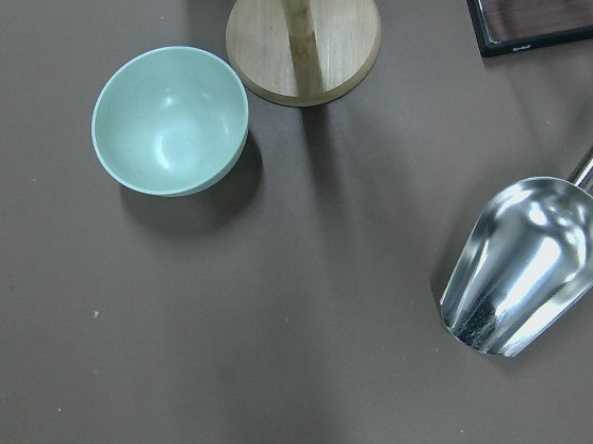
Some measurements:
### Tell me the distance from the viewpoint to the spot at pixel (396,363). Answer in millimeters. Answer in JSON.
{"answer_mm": 403}

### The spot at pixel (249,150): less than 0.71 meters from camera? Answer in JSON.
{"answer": true}

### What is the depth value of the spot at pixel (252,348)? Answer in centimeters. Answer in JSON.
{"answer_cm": 41.9}

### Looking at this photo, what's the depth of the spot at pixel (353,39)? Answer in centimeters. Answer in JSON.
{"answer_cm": 46.2}

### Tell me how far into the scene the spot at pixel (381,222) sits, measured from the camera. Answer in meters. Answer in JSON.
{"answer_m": 0.431}

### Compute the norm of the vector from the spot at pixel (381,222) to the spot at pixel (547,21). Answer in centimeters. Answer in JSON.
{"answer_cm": 24.5}

